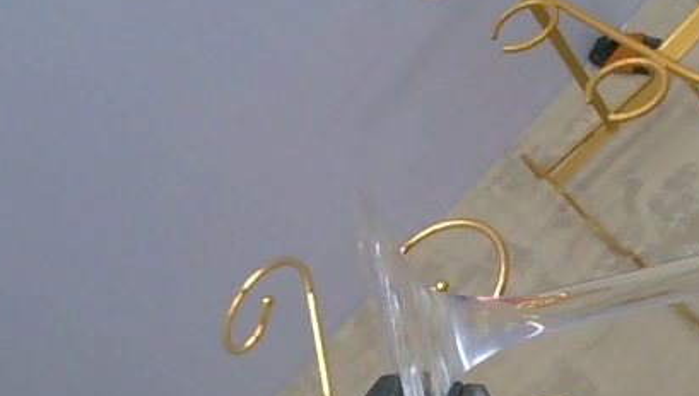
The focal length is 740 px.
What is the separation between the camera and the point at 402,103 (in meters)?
0.675

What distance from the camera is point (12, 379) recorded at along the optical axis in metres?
0.630

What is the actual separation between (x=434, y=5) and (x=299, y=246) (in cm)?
24.7

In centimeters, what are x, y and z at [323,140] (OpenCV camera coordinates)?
(-1.9, -4.8, 65.8)

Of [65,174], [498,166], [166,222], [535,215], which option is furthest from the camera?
[498,166]

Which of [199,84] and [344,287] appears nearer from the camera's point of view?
[199,84]

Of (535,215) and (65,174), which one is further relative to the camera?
(535,215)

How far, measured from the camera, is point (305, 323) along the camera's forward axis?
29.03 inches

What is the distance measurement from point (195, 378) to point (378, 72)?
331 millimetres

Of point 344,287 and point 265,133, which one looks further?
point 344,287

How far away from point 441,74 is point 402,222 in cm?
15.1

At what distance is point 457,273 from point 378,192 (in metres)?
0.109

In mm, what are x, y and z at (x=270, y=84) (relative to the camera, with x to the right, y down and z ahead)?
(-59, -89, 614)

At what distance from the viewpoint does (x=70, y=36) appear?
539 mm

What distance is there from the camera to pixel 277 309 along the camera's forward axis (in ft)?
2.345

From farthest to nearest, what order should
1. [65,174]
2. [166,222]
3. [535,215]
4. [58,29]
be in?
[535,215], [166,222], [65,174], [58,29]

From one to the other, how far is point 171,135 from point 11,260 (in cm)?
14.8

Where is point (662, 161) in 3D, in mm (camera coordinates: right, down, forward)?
(282, -35, 633)

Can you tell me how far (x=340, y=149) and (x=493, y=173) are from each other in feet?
0.565

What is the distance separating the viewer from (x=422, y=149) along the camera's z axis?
706 millimetres

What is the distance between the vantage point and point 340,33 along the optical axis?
62.0 cm

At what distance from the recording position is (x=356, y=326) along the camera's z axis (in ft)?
2.438

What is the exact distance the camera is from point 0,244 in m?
0.578
